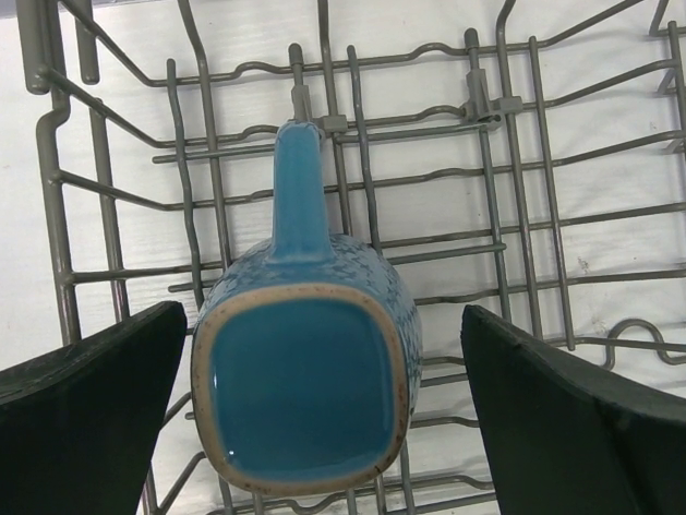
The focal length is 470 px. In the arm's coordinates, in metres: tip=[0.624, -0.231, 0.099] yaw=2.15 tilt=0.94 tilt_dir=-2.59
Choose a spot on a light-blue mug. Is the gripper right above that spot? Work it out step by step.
Light-blue mug: pixel (307, 368)
Going straight down, the gripper lands at: (321, 312)
Error right in the picture ≈ -0.004 m
Error up in the picture ≈ -0.011 m
Picture right, in the arm's axes = (cos(yaw), sin(yaw)) = (cos(2.15), sin(2.15)) = (-0.547, 0.837)
Picture up, in the arm's axes = (-sin(yaw), cos(yaw)) = (-0.837, -0.547)
Move = error right × picture right + error up × picture up = -0.004 × (-0.547, 0.837) + (-0.011) × (-0.837, -0.547) = (0.011, 0.003) m
New position = tip + move = (0.624, -0.231) + (0.011, 0.003) = (0.635, -0.228) m
Distance to move = √(0.011² + 0.003²) = 0.011 m
Lined up (within 0.02 m)? 0.011 < 0.02, so yes
